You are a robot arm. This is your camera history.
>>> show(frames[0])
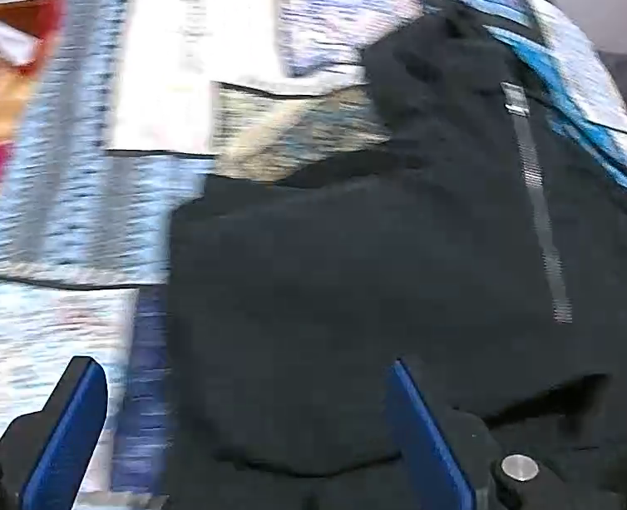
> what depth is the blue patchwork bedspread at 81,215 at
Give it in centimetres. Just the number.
34.1
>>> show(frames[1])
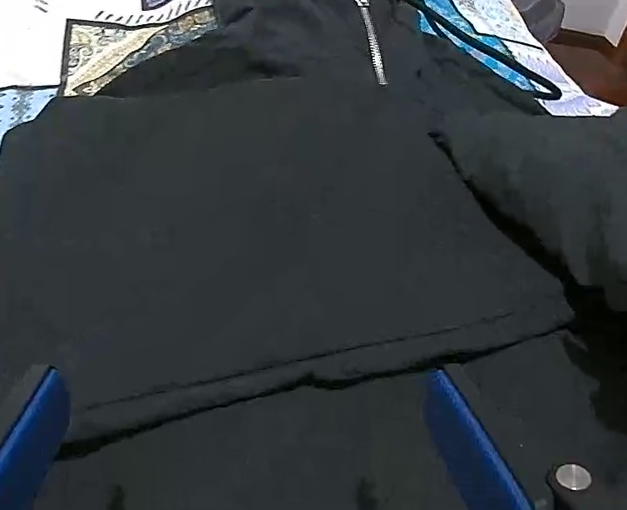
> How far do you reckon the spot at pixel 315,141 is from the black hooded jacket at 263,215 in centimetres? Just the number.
6.5
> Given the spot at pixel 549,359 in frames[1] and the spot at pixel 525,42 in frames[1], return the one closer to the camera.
spot at pixel 549,359 in frames[1]
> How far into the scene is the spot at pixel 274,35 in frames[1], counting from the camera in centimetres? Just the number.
33.5
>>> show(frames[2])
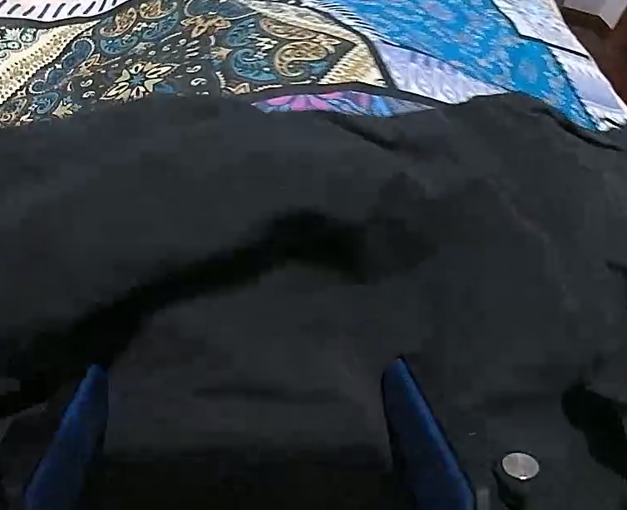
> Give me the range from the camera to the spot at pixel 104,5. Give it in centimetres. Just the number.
27.1
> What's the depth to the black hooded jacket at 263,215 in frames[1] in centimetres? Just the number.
26.2
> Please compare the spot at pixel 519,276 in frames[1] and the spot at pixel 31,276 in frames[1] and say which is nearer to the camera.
spot at pixel 31,276 in frames[1]
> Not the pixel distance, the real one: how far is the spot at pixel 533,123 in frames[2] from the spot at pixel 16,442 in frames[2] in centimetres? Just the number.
18.1
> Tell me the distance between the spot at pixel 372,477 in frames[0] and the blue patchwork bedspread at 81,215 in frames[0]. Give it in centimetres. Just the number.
26.4
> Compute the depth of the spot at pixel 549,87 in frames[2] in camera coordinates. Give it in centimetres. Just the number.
39.2
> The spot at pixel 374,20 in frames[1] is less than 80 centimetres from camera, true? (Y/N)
Y
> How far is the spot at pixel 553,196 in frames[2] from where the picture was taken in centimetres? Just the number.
15.8
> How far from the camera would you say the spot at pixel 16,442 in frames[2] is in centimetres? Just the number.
7.3
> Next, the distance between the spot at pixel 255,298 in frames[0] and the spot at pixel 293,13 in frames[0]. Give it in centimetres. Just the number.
37.9
